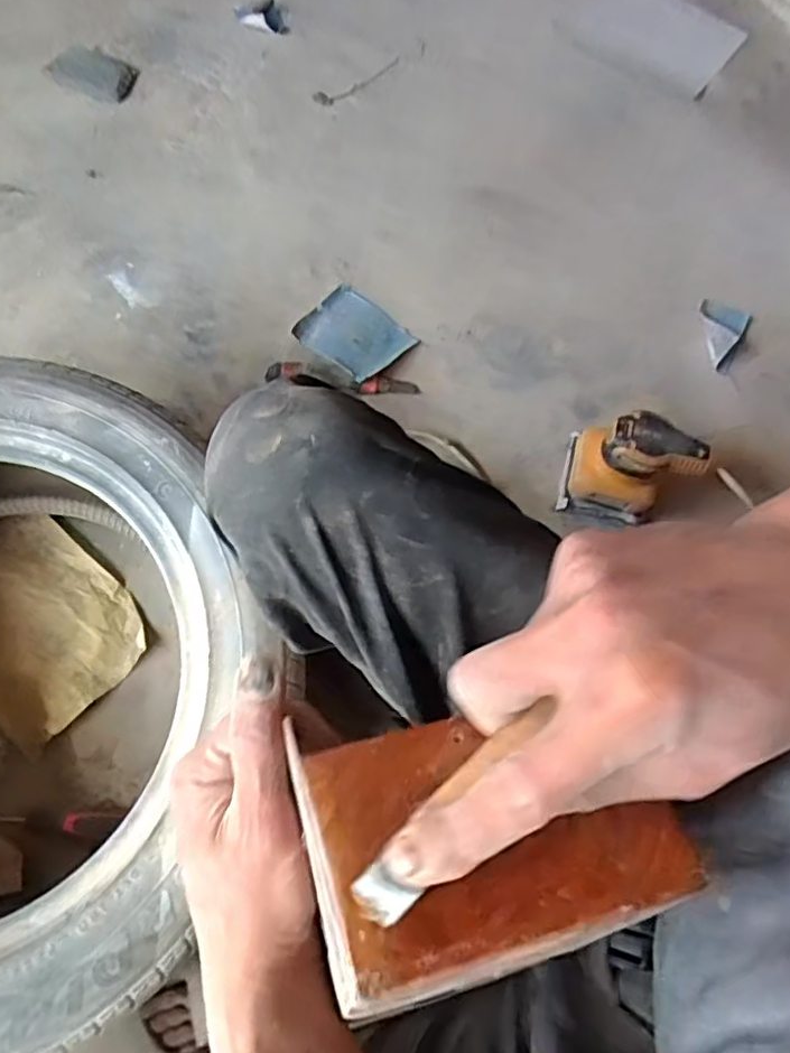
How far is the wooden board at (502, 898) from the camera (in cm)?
22.9
